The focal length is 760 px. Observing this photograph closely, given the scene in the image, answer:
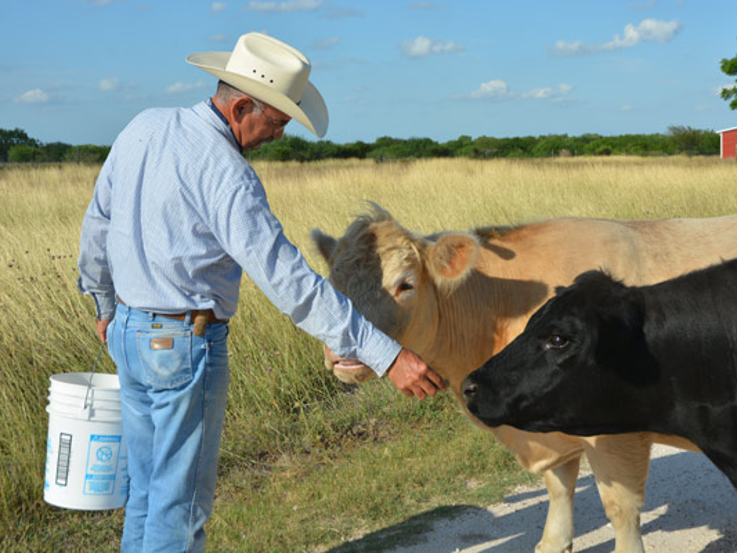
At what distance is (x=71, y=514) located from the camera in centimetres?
501

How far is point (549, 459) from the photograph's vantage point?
13.6 ft

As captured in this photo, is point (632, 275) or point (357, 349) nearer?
point (357, 349)

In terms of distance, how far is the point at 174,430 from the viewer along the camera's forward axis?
3097mm

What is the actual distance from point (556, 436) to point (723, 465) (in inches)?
42.6

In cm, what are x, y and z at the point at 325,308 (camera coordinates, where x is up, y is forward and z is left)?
(-12, 290, 16)

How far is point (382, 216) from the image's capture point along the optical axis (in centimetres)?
401

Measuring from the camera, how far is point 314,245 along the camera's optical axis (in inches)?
167

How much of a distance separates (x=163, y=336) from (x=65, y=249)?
694 centimetres

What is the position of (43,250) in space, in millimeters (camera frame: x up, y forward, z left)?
(308, 9279, 3911)

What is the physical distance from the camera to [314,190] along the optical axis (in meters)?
17.5

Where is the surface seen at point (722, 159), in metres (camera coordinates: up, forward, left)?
(5.84, 37.73, -17.68)

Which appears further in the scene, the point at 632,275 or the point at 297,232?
the point at 297,232

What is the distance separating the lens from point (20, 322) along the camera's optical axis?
6.69 meters

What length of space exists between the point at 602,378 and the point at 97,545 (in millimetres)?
3313

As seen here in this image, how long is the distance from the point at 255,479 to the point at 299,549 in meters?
1.25

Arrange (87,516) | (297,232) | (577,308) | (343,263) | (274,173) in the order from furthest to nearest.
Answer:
1. (274,173)
2. (297,232)
3. (87,516)
4. (343,263)
5. (577,308)

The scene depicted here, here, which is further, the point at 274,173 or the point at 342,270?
the point at 274,173

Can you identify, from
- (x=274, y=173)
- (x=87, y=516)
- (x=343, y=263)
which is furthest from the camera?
(x=274, y=173)

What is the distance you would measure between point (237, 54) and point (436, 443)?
3729mm

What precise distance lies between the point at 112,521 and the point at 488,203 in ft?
32.3

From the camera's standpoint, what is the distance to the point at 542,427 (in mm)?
3088

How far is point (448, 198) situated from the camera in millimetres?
14680
